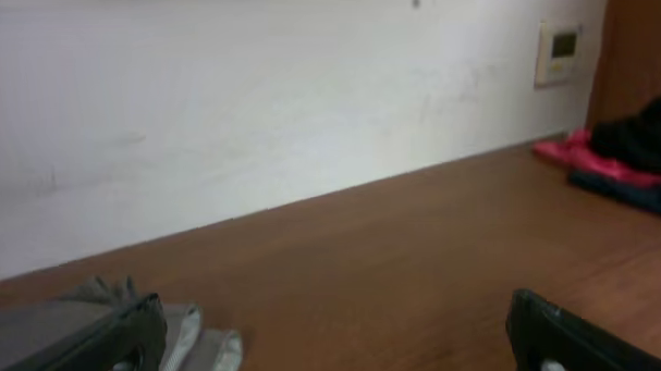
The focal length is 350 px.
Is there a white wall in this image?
yes
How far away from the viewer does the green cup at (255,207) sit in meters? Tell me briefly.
This image doesn't seem to have a green cup in it.
